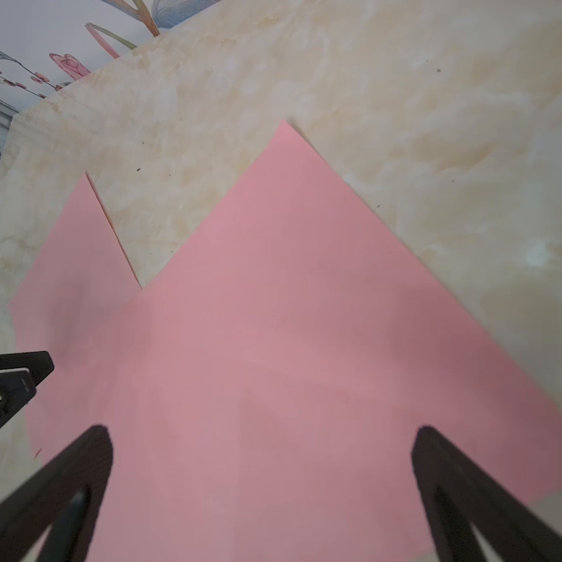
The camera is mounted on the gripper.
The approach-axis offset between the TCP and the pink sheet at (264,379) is 0.059 metres.
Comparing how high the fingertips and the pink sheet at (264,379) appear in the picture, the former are lower.
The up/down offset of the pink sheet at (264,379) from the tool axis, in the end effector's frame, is 0.032 metres down.
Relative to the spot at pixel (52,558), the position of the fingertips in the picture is higher.
